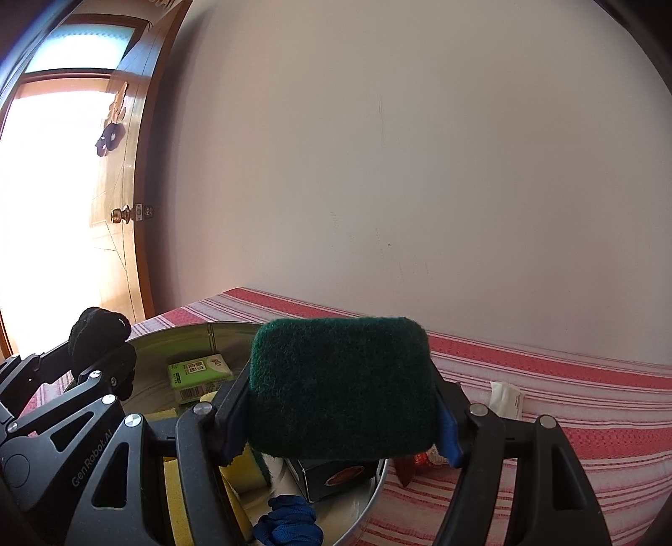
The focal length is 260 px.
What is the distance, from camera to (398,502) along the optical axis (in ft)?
0.422

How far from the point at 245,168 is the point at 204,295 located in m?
0.387

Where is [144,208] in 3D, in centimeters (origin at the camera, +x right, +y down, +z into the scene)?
(-61.6, -24.9, 62.7)

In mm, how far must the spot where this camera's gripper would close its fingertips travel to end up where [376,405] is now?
54

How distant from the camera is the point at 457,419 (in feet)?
0.224

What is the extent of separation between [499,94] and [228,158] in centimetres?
59.0

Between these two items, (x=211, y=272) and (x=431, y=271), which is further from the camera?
(x=211, y=272)

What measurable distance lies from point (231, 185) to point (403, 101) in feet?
1.399

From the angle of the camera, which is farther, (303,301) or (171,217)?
(171,217)

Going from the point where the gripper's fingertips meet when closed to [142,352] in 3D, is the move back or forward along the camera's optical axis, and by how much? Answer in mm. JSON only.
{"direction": "forward", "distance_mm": 73}

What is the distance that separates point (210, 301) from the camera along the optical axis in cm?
50.3

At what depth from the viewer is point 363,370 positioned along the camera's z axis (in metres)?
0.081

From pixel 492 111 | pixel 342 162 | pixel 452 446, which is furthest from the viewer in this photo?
pixel 342 162

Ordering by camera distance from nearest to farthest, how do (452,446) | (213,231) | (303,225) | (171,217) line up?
(452,446), (303,225), (213,231), (171,217)

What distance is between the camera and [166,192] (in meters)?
0.689

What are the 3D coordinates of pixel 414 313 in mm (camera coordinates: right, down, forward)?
(130, 44, 431)

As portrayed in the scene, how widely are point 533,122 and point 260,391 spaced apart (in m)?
0.473

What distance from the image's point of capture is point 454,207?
0.359 m

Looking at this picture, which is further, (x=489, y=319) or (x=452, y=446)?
(x=489, y=319)

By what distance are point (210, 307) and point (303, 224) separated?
0.810ft

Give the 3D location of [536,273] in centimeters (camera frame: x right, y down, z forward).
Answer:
(30.8, -2.2, 31.9)

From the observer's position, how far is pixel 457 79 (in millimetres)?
289

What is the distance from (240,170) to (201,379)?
0.489 metres

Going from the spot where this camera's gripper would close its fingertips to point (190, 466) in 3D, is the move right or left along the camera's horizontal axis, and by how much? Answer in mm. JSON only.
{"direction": "left", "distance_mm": 39}

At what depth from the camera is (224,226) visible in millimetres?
591

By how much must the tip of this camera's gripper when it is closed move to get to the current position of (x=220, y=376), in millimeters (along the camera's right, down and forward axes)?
(-113, 48, 90)

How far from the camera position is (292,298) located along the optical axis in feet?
1.790
